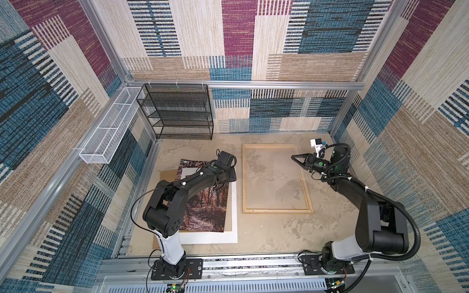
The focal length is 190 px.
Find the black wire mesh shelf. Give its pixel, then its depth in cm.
(175, 111), 112.7 cm
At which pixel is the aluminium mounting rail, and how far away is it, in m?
(228, 275), 0.738 m
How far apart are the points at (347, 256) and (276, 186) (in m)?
0.47
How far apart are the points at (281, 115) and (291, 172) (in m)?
0.38
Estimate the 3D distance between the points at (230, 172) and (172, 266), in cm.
42.2
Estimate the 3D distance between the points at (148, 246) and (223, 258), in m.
0.33
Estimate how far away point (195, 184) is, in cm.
57.2
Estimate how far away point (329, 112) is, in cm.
116.3
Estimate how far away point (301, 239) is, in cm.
82.2
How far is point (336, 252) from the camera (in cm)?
63.5
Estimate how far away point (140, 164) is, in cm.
110.3
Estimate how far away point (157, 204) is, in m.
0.50
